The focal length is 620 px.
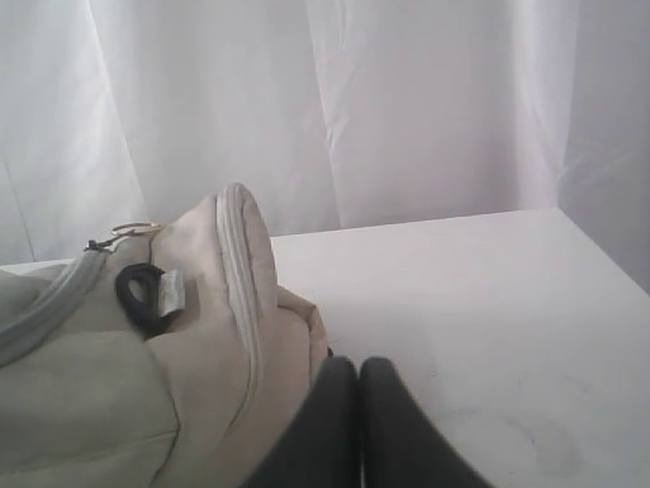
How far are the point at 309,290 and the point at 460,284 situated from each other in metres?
0.149

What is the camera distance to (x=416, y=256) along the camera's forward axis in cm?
67.4

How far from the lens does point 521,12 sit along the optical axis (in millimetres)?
713

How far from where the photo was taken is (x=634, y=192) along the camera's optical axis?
2.491 ft

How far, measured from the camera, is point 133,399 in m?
0.236

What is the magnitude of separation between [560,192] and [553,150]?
5.2cm

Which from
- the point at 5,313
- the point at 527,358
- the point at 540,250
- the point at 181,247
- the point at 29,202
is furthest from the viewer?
the point at 29,202

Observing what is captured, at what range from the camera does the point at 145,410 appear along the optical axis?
0.777ft

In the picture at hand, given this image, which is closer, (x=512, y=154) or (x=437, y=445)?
(x=437, y=445)

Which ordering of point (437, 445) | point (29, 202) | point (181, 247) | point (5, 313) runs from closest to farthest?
point (437, 445) → point (5, 313) → point (181, 247) → point (29, 202)

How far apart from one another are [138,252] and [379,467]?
294mm

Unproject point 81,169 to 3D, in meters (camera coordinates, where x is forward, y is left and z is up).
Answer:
(0.822, 0.313, 0.097)

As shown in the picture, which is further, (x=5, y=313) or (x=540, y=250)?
(x=540, y=250)

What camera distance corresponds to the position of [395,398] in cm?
9.8

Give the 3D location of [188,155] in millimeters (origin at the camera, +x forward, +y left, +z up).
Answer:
(805, 174, 113)

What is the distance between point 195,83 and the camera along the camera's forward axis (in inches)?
30.10

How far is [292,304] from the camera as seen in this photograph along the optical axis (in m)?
0.509

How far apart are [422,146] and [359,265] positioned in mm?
205

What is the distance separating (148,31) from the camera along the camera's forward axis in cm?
74.2

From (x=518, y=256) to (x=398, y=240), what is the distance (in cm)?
14.0

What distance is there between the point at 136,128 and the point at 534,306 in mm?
526

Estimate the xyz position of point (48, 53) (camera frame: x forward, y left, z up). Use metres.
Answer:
(0.763, 0.329, 0.227)

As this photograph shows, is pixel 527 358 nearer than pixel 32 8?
Yes
